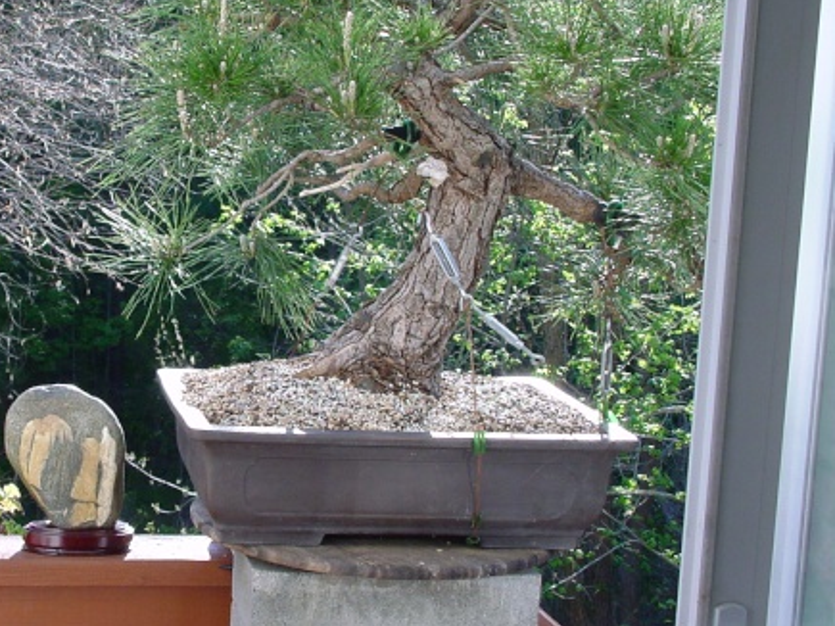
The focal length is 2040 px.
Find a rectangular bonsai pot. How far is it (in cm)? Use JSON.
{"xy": [396, 481], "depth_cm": 275.0}
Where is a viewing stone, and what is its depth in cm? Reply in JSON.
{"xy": [68, 456], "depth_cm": 291.7}
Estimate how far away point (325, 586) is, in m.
2.753
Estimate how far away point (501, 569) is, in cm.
273.0
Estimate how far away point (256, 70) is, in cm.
275.3
